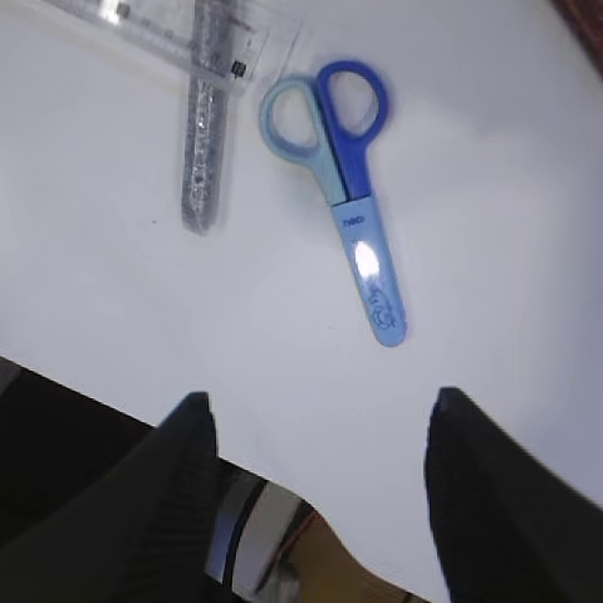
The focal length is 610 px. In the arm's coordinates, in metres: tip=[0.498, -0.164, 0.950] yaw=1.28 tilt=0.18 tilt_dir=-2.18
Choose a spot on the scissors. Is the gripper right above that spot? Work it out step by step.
Scissors: pixel (337, 157)
Where the gripper would land: (372, 211)
Offset right in the image ≈ -0.016 m
Offset up in the image ≈ 0.021 m
Image right, in the arm's axes = (cos(yaw), sin(yaw)) = (cos(1.28), sin(1.28)) = (0.287, 0.958)
Image up, in the arm's axes = (-sin(yaw), cos(yaw)) = (-0.958, 0.287)
Move = offset right * image right + offset up * image up = -0.016 * (0.287, 0.958) + 0.021 * (-0.958, 0.287) = (-0.025, -0.009) m
Target = tip + move = (0.498, -0.164) + (-0.025, -0.009) = (0.473, -0.173) m
Length of the move = sqrt((-0.025)^2 + (-0.009)^2) = 0.027 m
Lined up (within 0.02 m)? 0.027 >= 0.02, so no
